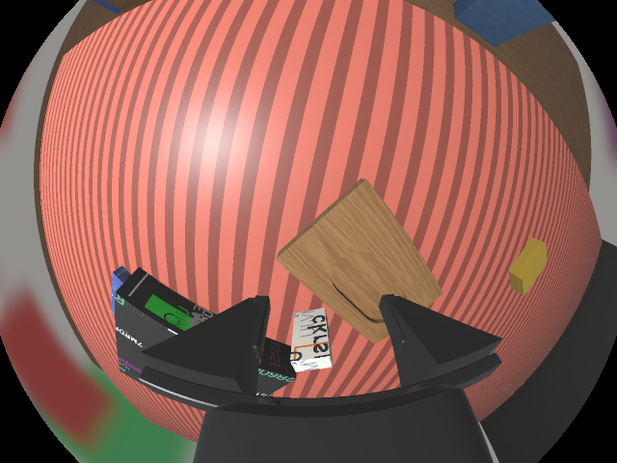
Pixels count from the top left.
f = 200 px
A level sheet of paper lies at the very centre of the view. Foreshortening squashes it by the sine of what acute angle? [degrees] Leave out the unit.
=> 73
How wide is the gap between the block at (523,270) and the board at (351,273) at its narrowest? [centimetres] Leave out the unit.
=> 11.9
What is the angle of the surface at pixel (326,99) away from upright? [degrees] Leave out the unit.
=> 90
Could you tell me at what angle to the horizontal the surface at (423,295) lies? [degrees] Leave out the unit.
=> 0
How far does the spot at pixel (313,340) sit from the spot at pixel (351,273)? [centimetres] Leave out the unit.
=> 5.3
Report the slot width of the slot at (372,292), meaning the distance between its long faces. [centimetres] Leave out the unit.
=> 3.6
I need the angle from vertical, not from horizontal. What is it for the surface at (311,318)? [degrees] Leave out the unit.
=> 0
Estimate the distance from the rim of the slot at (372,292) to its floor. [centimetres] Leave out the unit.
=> 0.5
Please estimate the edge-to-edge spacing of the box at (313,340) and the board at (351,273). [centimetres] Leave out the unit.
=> 0.8
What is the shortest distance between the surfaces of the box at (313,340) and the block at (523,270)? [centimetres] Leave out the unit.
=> 21.9
